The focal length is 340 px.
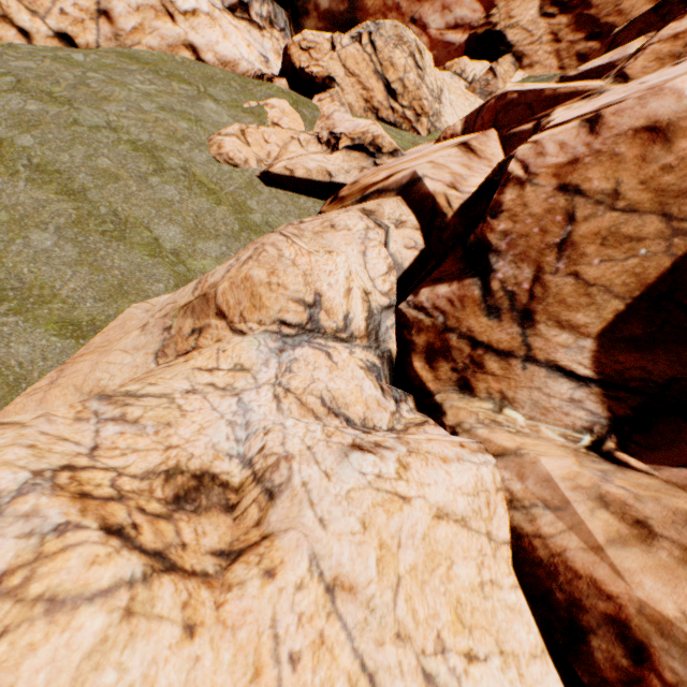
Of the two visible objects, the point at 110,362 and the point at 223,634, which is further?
the point at 110,362

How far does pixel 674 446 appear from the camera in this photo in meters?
4.59

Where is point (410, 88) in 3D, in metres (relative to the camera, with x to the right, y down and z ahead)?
(3.56, -13.52, 18.22)

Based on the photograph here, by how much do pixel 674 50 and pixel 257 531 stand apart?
1431 cm

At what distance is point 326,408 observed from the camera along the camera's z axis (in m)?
5.50

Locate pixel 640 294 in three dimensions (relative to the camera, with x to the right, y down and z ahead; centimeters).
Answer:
(474, -78, 548)

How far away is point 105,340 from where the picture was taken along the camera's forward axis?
804 cm

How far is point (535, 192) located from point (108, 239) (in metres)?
10.6

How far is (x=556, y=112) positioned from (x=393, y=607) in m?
12.9

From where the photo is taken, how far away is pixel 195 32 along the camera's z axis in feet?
65.0

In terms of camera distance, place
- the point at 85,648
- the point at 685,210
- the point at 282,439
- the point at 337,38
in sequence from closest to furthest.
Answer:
the point at 85,648, the point at 282,439, the point at 685,210, the point at 337,38

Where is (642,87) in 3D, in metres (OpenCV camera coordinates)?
(5.29, -4.53, 6.07)

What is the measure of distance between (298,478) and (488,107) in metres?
14.6

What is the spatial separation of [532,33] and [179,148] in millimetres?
26637

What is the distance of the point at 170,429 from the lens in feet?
13.9

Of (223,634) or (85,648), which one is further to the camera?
(223,634)

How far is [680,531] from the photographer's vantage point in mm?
3613

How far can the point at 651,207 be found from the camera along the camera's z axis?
5.29 meters

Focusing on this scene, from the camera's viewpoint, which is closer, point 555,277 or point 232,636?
point 232,636

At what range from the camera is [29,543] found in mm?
2232

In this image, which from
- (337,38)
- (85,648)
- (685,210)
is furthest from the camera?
(337,38)

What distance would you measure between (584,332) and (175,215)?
36.8 feet

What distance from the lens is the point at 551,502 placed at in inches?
169
